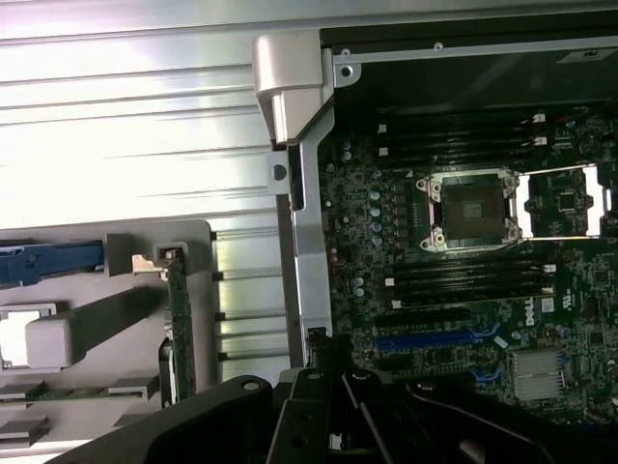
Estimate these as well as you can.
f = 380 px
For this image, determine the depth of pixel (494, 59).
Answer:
Close to 21.5cm.
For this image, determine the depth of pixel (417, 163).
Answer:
Close to 34.9cm.
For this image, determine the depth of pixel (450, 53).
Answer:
Close to 20.1cm.
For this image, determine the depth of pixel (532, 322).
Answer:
Close to 35.7cm.
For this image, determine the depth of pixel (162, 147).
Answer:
Close to 36.6cm.
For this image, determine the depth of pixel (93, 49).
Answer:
Close to 36.2cm.
